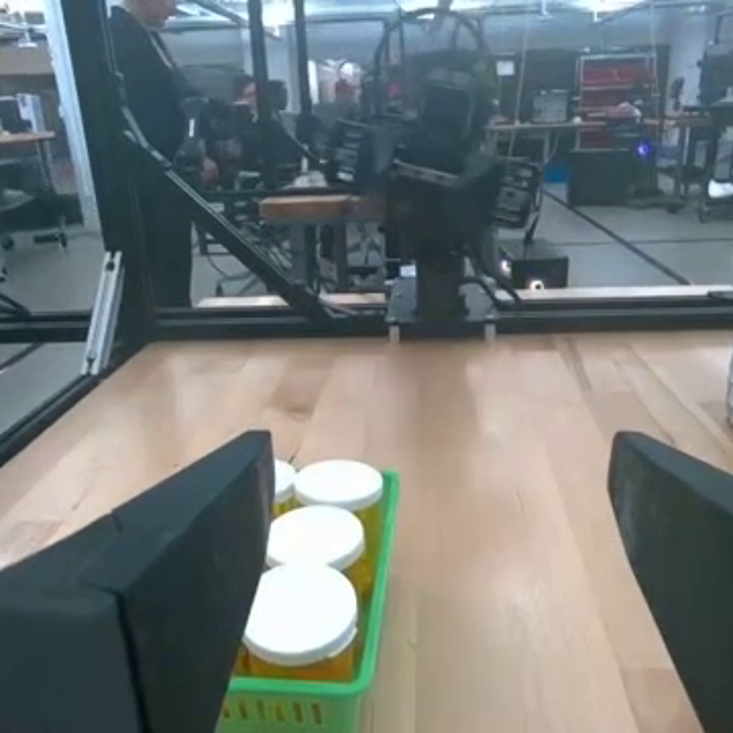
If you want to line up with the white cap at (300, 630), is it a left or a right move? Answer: left
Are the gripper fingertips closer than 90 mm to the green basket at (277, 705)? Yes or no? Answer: no
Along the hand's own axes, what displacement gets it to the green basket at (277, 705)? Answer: left by 49 mm, then down by 139 mm, then forward by 81 mm
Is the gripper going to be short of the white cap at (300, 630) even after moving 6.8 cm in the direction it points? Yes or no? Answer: yes
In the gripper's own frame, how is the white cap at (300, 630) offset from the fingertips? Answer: left by 41 mm, then down by 116 mm, then forward by 93 mm
